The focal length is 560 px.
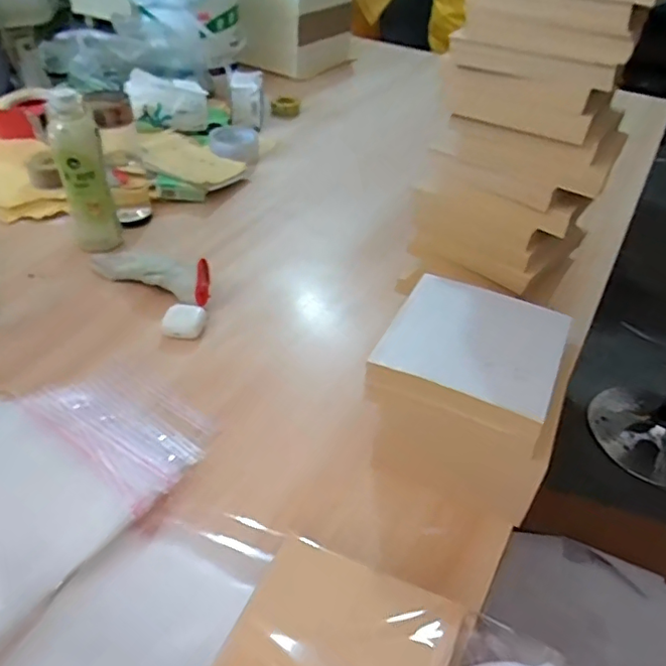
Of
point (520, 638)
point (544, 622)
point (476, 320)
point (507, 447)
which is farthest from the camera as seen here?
point (544, 622)

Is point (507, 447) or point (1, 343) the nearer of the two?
point (507, 447)

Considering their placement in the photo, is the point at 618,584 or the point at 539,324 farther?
the point at 618,584

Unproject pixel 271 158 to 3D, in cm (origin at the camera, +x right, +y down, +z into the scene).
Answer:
(-11.6, -33.0, 106.3)

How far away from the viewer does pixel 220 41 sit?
51.13 inches

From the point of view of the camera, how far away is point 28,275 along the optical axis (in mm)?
765

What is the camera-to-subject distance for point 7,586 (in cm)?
49.0

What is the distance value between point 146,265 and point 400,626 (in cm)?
53.2

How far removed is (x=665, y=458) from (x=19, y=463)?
152.8cm

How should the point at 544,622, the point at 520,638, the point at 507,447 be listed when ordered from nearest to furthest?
the point at 520,638, the point at 507,447, the point at 544,622

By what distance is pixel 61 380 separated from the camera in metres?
0.634

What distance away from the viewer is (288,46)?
4.661 ft

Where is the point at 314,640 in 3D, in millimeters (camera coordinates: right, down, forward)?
(-13, 223, 412)

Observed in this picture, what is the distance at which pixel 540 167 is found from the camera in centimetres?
54.3

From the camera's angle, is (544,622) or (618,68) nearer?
(618,68)

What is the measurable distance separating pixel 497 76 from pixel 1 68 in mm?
1199

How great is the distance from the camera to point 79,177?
0.745 meters

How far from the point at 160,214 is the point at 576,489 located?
1335 mm

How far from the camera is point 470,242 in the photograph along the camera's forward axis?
630 millimetres

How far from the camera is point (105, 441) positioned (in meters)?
0.540

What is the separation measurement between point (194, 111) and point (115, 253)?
16.98 inches

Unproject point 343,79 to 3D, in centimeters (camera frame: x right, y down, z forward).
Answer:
(2.8, -69.0, 151.7)

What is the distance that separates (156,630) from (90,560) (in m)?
0.079
